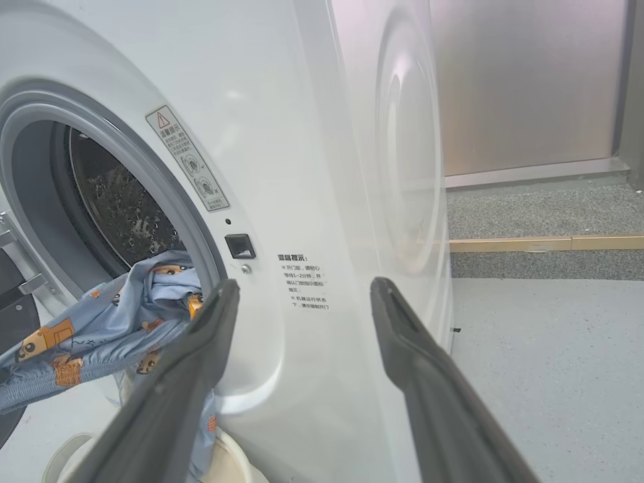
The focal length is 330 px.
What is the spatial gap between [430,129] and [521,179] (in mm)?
699

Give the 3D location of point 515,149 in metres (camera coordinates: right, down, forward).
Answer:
(0.586, -0.279, 1.014)

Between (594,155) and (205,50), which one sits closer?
(205,50)

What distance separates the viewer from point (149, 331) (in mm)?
365

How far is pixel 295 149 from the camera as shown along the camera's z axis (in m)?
0.187

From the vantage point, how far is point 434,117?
1.561 ft

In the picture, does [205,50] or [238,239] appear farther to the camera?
[238,239]

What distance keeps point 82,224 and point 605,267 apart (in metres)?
1.078

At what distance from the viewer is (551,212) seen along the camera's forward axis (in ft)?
2.874

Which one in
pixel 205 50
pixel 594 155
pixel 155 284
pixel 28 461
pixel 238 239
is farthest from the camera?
pixel 594 155

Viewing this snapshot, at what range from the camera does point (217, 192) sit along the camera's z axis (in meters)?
0.247

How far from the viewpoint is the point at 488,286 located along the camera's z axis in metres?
0.863

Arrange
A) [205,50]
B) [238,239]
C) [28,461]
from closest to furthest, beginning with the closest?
[205,50]
[238,239]
[28,461]

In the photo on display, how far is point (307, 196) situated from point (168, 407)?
150mm

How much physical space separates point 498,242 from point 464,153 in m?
0.363

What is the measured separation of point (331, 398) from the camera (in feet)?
0.974

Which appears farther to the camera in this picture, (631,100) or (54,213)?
(631,100)

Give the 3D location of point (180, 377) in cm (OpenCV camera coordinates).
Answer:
(-3.1, 2.9, 6.9)

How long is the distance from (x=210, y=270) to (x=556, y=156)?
43.15 inches

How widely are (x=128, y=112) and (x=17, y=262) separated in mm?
373

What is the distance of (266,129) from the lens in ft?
0.611

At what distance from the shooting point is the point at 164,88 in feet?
0.647

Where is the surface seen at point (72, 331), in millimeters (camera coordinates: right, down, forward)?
(-262, 95, 327)
